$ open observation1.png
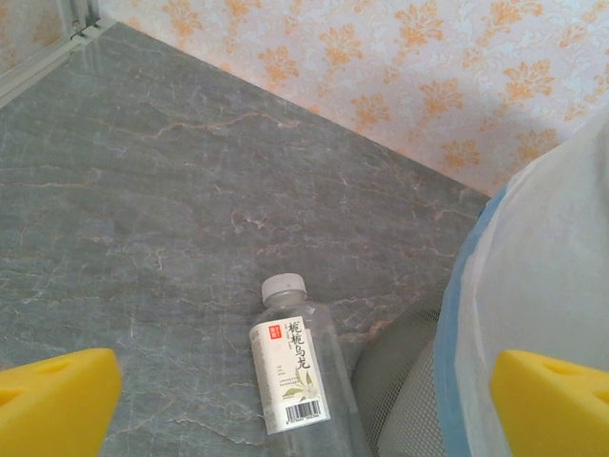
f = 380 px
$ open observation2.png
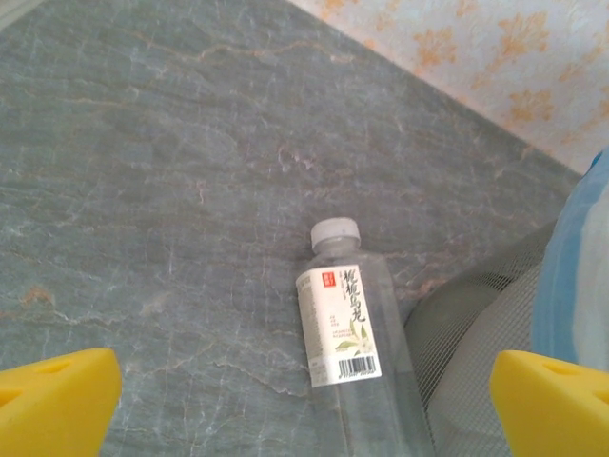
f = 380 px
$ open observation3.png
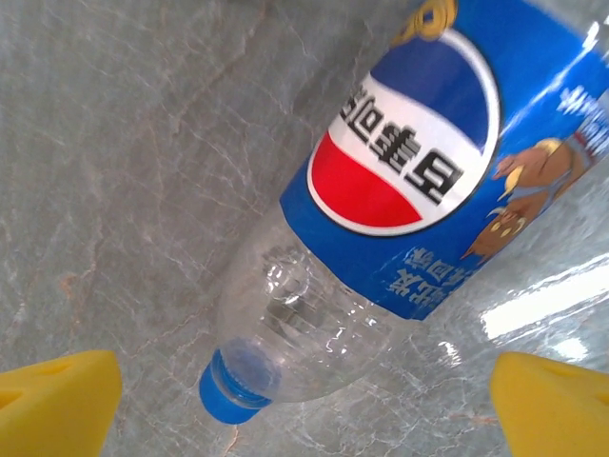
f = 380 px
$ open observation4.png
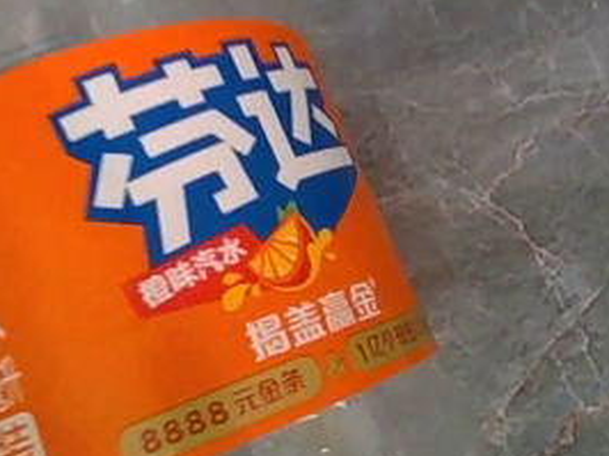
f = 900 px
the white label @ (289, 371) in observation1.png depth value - 28.9 centimetres
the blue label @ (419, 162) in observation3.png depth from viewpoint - 9.0 centimetres
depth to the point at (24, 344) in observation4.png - 10.0 centimetres
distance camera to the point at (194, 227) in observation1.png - 38.4 centimetres
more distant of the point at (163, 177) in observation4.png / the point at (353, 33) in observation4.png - the point at (353, 33) in observation4.png
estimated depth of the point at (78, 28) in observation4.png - 10.5 centimetres
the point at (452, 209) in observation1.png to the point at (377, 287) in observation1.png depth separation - 10.6 centimetres
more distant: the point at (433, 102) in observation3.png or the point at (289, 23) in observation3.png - the point at (289, 23) in observation3.png
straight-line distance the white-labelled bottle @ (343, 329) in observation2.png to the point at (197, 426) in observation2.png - 11.9 centimetres
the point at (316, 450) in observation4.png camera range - 10.2 centimetres
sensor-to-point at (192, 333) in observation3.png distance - 20.5 centimetres
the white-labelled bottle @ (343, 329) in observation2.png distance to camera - 26.2 centimetres
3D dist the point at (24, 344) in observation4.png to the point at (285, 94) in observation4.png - 4.4 centimetres
